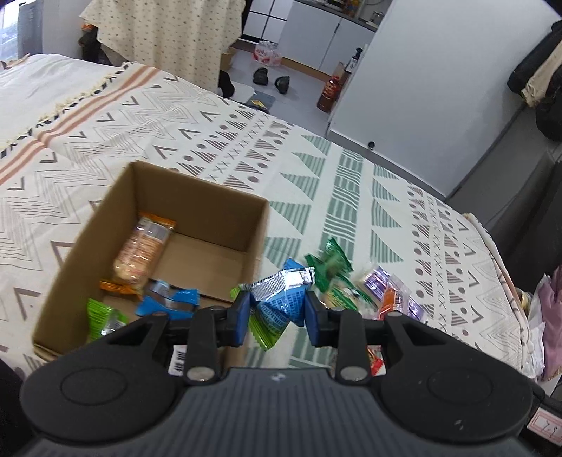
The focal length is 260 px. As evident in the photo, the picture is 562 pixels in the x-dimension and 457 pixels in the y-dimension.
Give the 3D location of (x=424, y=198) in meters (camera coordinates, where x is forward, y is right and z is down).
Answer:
(0.561, 0.360, -0.086)

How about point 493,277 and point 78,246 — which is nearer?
point 78,246

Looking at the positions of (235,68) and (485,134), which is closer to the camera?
(485,134)

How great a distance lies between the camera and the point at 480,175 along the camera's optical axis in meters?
1.207

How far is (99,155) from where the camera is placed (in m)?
0.357

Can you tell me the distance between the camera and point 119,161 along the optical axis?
14.20 inches

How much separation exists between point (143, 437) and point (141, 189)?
26.6 centimetres

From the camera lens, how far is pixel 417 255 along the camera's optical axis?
1.417 ft

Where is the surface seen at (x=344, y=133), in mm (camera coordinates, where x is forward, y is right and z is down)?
(1533, 423, -640)

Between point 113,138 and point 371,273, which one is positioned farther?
point 113,138

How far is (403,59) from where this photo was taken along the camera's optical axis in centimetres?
107.6

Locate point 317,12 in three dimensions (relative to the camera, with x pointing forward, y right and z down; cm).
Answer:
(177.8, 37.7, -208.7)

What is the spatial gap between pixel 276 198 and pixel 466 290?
0.417m

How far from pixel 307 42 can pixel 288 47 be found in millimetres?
209

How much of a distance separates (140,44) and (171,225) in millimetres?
692

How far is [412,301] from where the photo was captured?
1.068 feet

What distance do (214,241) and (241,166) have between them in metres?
0.185

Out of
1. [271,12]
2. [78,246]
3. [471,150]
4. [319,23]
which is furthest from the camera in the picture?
[271,12]

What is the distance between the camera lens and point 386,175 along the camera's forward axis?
0.568m

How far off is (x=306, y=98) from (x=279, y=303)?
203.9 centimetres

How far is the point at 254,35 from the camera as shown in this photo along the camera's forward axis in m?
2.501

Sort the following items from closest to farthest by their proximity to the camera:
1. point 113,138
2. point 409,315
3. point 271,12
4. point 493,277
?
point 409,315
point 113,138
point 493,277
point 271,12

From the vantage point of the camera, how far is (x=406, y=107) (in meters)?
1.254
